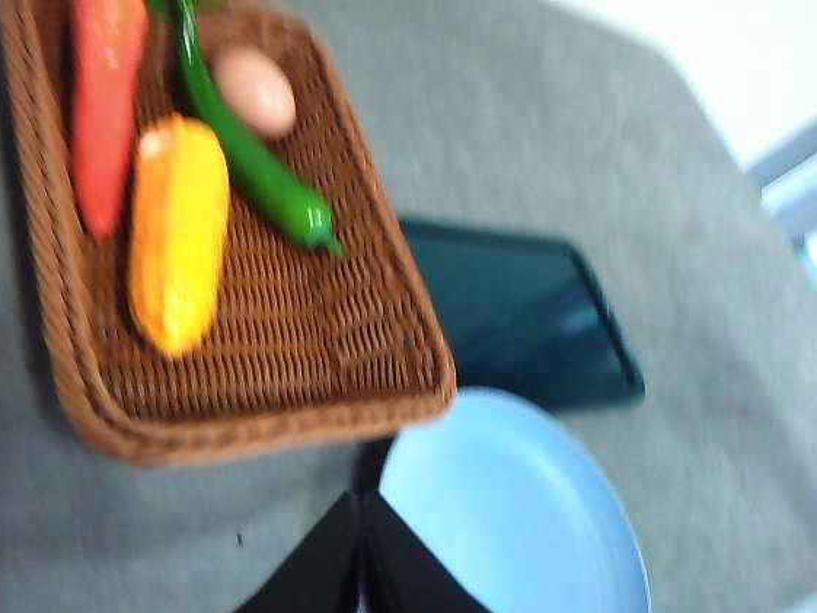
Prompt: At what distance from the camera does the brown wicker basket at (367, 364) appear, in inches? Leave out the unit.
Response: 14.6

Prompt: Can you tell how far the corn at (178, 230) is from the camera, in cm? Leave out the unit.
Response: 30.6

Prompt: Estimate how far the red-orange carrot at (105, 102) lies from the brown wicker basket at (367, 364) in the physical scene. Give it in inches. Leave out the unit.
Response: 7.5

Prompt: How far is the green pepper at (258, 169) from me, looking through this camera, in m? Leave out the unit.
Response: 0.386

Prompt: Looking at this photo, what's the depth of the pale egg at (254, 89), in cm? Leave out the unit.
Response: 40.4

